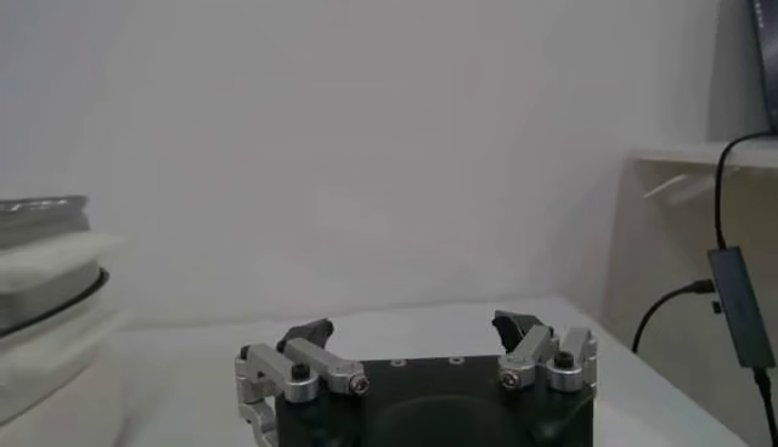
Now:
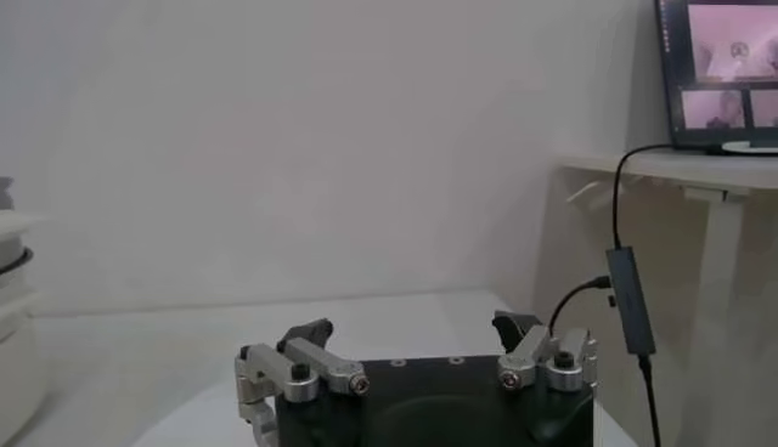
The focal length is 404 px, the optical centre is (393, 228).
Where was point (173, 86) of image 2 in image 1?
[229, 96]
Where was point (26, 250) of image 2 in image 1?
[102, 271]
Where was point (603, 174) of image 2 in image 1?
[689, 166]
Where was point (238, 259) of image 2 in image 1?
[297, 270]
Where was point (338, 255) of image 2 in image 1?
[399, 263]
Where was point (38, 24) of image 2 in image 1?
[99, 42]
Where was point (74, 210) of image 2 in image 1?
[135, 226]
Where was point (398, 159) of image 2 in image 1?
[460, 161]
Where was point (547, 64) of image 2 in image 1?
[619, 51]
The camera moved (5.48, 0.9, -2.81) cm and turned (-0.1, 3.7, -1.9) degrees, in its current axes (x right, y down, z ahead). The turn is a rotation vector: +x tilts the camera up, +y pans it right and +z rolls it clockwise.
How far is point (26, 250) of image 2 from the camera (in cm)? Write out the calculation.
Match in image 1: (102, 271)
Lens distortion: small
Corrected for the turn = (102, 271) rotated by (0.1, -3.7, 1.9) degrees = (59, 262)
Parallax in x = 59 - 26 = 33 px
Pixels from centre = 59 - 393 = -334 px
Depth = (focal length × move right - pixels from centre × move ahead) / parallax = (404 × 5.48 - (-334) × (-2.81)) / 33 = (2213.92 - 938.54) / 33 = 1275.38 / 33 = 38.6 cm
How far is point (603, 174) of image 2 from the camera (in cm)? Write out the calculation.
Match in image 1: (689, 166)
Lens distortion: small
Corrected for the turn = (689, 166) rotated by (0.1, -3.7, 1.9) degrees = (653, 177)
Parallax in x = 653 - 603 = 50 px
Pixels from centre = 653 - 393 = 260 px
Depth = (focal length × move right - pixels from centre × move ahead) / parallax = (404 × 5.48 - 260 × (-2.81)) / 50 = (2213.92 - (-730.6)) / 50 = 2944.52 / 50 = 58.9 cm
